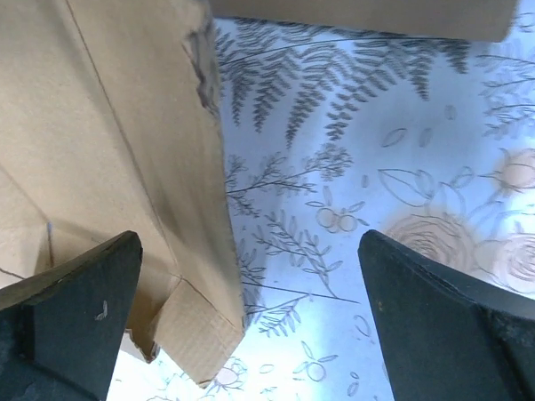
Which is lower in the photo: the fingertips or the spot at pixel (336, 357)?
the spot at pixel (336, 357)
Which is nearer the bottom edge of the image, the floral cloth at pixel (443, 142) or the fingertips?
the fingertips
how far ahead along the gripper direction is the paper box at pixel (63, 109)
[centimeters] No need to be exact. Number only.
3
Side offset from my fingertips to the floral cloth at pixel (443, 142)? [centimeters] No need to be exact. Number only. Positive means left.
-9
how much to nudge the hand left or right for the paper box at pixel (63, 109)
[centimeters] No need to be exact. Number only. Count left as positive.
7
